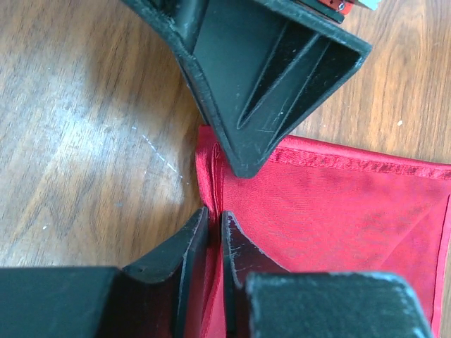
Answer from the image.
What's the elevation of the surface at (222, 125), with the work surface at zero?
around 1.9 inches

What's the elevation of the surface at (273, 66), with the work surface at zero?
around 2.7 inches

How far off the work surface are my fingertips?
around 0.7 inches

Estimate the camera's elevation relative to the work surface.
around 6.2 inches

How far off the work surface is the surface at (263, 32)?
around 2.9 inches

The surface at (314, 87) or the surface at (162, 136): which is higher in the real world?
the surface at (314, 87)

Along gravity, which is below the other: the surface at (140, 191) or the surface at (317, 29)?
the surface at (140, 191)

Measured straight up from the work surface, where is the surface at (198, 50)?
around 2.7 inches

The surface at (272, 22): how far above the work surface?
around 3.0 inches

